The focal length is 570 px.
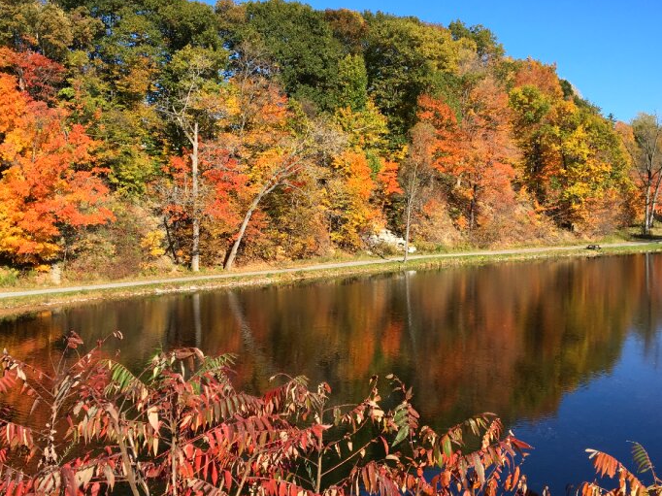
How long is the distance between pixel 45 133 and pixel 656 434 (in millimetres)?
26402

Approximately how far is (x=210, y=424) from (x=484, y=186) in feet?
145

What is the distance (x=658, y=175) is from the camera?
62.7m

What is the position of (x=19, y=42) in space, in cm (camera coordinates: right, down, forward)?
(-1794, -1187, 3287)

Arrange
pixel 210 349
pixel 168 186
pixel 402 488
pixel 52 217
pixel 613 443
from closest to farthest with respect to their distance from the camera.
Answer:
pixel 402 488 → pixel 613 443 → pixel 210 349 → pixel 52 217 → pixel 168 186

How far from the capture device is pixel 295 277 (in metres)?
31.4

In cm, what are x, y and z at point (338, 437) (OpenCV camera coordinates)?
(13, 343, 1042)

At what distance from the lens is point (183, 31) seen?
1558 inches

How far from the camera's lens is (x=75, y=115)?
103 feet

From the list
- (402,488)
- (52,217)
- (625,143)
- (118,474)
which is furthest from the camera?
(625,143)

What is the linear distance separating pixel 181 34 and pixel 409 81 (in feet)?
61.7

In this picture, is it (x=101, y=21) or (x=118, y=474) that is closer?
(x=118, y=474)

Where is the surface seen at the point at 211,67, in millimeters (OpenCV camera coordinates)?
(-7517, -11321, 35909)

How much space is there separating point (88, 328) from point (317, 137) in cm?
1901

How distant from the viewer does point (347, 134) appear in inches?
1535

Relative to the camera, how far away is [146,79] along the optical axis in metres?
36.3

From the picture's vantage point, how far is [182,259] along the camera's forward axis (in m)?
32.7

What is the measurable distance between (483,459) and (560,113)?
5551 centimetres

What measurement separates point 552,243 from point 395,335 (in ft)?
112

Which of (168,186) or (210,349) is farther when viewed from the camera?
(168,186)

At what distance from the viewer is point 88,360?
4371mm

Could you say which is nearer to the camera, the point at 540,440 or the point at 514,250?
the point at 540,440

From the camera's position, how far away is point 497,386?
1344cm
